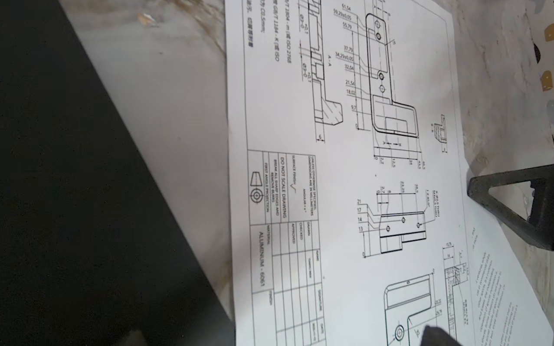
Distance from camera to pixel (12, 105): does it exceed 0.05 metres?
Yes.
Depth estimate for pixel (198, 98), please.
Around 0.118 metres.
What's the spatial distance between pixel (39, 168) and pixel (204, 242)?
Estimated: 0.056 metres.
How far into the scene is pixel (437, 43), counting from the camera?
Somewhere near 0.231 metres.
How far into the scene is pixel (289, 172), counting from the camera?
The camera is 0.138 metres from pixel (289, 172).
Please report the distance between the lens and pixel (204, 242).
I'd estimate 0.112 metres.
Depth check: is pixel (339, 230) in front of pixel (39, 168) from the camera's point of view?
No.
